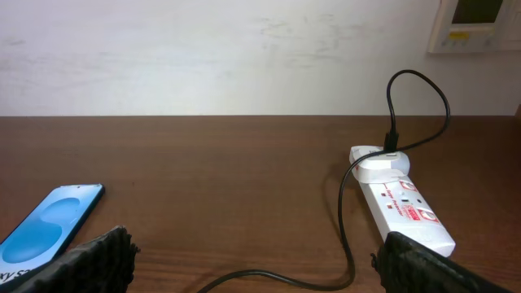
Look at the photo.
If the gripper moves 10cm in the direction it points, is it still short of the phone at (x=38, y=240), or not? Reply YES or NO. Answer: YES.
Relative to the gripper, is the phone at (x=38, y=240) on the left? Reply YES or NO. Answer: YES.
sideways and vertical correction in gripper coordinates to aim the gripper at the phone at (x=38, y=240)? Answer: Left 25.4cm, down 15.3cm.
